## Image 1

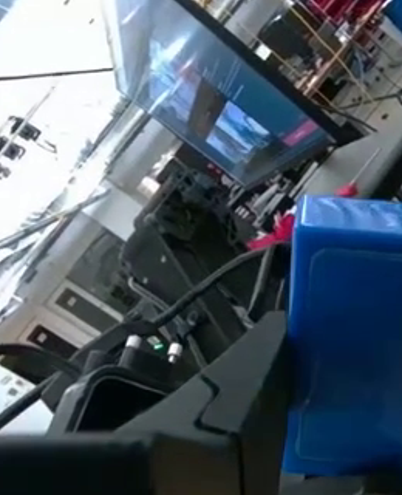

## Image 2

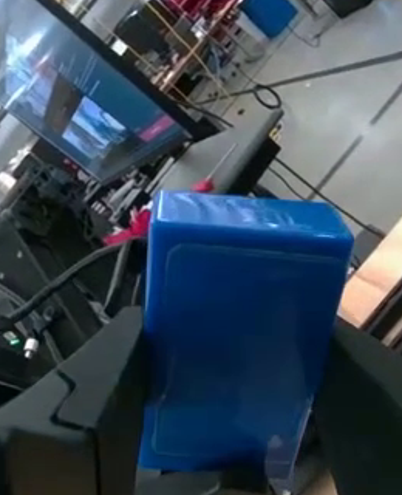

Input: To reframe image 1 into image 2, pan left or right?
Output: right
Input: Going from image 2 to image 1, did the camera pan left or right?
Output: left
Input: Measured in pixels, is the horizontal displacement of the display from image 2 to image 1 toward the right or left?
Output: right
